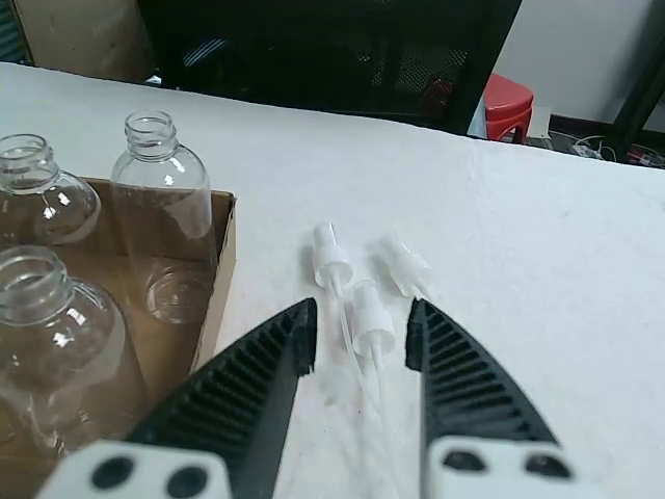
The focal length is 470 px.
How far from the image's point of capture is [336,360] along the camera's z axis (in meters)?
0.273

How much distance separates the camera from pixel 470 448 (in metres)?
0.075

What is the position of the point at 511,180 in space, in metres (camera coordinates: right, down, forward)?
(0.174, -0.060, 0.444)

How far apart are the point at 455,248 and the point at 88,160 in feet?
0.991

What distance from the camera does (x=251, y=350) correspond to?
0.366ft

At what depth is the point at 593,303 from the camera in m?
0.332

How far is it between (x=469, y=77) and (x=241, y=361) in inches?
23.33

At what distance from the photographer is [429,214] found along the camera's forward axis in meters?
0.389

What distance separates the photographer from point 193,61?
2.235 ft

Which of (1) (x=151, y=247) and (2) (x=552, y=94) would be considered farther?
(2) (x=552, y=94)

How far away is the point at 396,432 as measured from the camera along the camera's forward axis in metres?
0.243

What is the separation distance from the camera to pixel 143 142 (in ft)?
0.678

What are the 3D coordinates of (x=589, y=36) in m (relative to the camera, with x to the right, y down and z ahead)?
(0.936, -0.736, 1.679)

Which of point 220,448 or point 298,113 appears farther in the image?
point 298,113

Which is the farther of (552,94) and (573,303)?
(552,94)

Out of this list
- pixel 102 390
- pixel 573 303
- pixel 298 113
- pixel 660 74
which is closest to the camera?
pixel 102 390

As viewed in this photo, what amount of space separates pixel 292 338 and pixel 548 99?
2015 mm

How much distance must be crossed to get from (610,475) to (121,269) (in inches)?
11.94

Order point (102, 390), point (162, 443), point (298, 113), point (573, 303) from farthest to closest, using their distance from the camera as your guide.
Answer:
point (298, 113) → point (573, 303) → point (102, 390) → point (162, 443)

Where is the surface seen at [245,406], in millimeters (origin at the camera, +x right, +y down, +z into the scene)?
(-16, 32, 92)

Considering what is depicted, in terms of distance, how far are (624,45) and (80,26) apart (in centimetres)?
174.5

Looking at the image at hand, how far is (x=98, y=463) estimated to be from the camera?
0.237 ft

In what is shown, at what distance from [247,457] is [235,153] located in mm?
368
